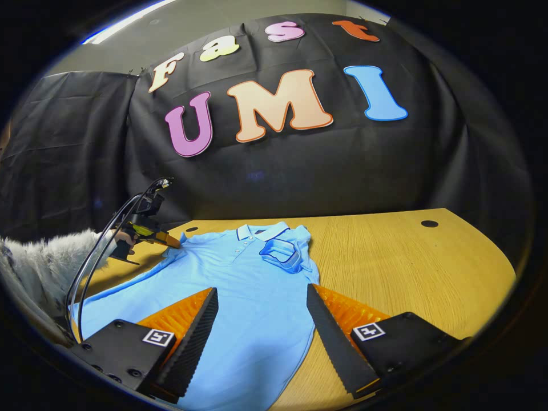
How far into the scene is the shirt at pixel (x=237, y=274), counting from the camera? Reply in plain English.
Around 338 mm.

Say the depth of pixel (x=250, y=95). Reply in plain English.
It's 598 mm away.

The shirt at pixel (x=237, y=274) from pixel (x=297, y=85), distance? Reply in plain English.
About 726 mm, straight-line.

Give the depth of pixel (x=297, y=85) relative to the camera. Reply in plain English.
I'd say 546 mm.

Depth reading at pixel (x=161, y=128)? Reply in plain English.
I'd estimate 722 mm.

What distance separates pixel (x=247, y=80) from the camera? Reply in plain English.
Around 577 mm.

